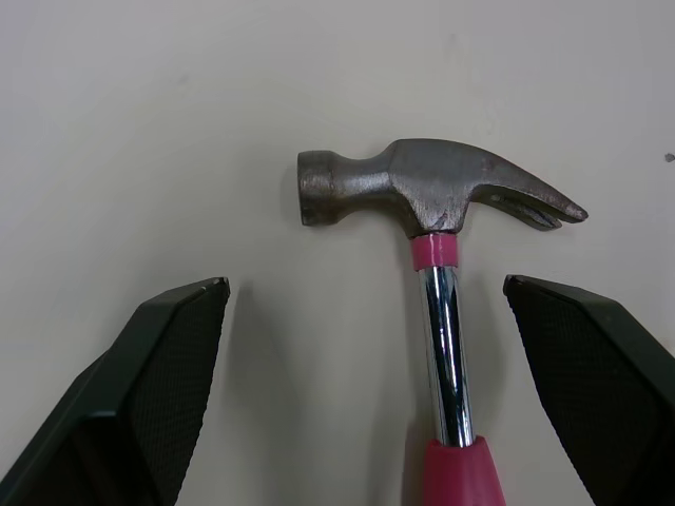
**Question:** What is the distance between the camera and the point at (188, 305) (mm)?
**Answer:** Approx. 77 millimeters

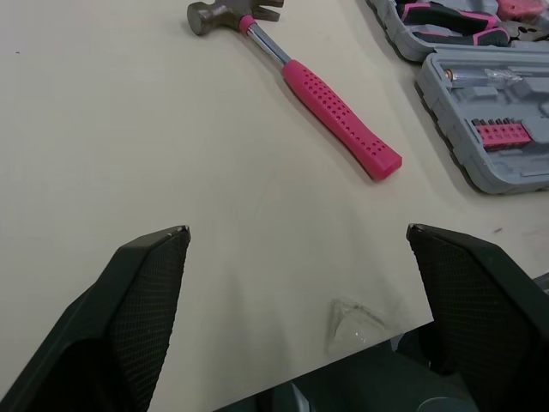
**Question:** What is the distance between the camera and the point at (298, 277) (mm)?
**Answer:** Approx. 175 millimeters

